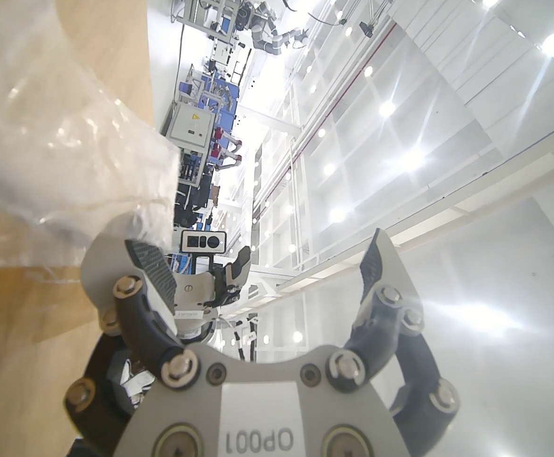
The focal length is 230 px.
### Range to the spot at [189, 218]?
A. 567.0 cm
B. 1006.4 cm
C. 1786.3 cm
A. 567.0 cm

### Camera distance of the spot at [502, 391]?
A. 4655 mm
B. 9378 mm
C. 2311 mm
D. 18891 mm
C. 2311 mm

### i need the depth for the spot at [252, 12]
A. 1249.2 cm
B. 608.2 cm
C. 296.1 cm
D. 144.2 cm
C. 296.1 cm

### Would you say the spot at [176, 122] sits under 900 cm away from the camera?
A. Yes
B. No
A. Yes

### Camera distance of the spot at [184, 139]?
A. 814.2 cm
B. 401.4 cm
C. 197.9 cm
B. 401.4 cm

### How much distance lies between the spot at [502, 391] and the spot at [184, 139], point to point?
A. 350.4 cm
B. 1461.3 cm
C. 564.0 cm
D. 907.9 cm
C. 564.0 cm

